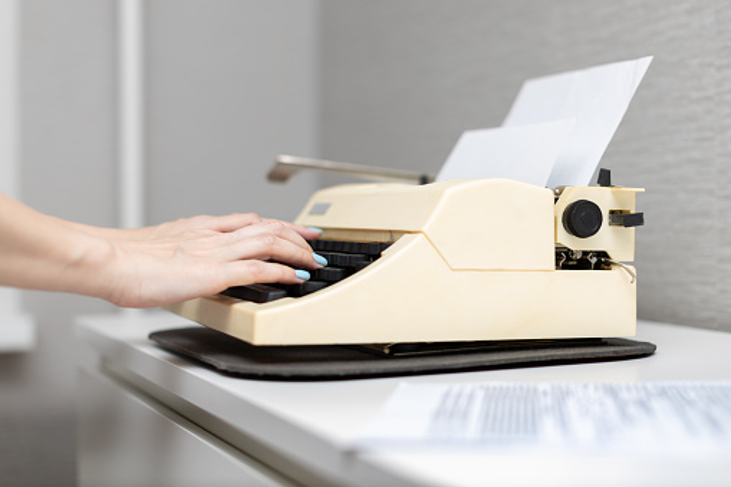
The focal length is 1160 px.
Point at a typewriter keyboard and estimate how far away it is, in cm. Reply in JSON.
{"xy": [319, 277], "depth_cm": 90.6}
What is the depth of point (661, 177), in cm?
120.2
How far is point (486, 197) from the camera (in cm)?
90.7
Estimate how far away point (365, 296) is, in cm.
85.6
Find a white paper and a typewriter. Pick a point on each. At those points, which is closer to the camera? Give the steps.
White paper: at (583, 107), depth ≈ 105.7 cm
Typewriter: at (447, 269), depth ≈ 88.8 cm
Compare the depths: 88.8 < 105.7
Closer to the camera: typewriter
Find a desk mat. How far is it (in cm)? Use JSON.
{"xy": [378, 361], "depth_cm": 86.2}
